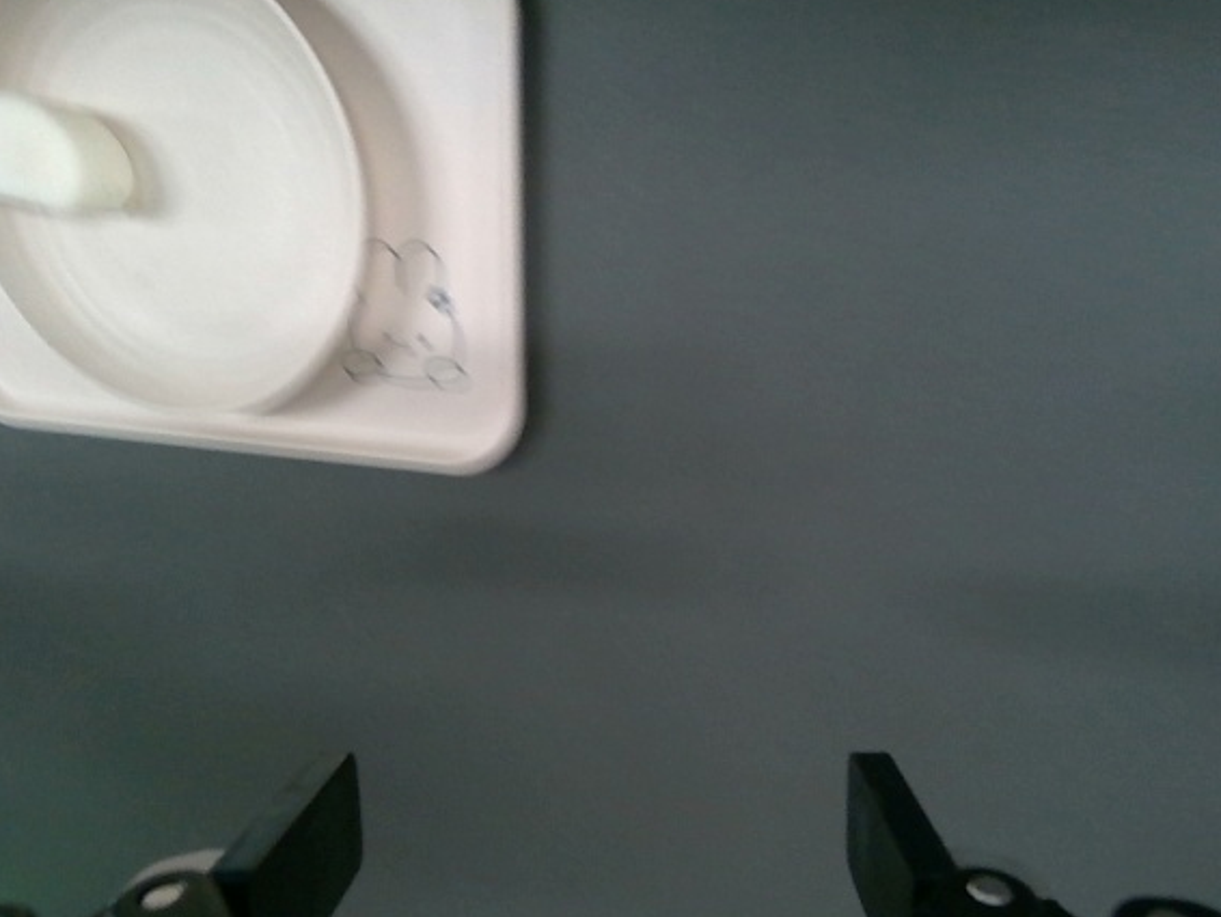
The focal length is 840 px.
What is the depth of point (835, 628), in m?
0.39
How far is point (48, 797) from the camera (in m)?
0.53
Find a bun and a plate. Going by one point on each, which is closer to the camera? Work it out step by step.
Bun: at (44, 149), depth ≈ 34.3 cm
Plate: at (208, 270), depth ≈ 38.6 cm
Compare the depths: 34.3 < 38.6
Closer: bun
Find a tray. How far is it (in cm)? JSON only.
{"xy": [467, 380], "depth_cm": 37.8}
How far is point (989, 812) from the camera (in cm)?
40.1
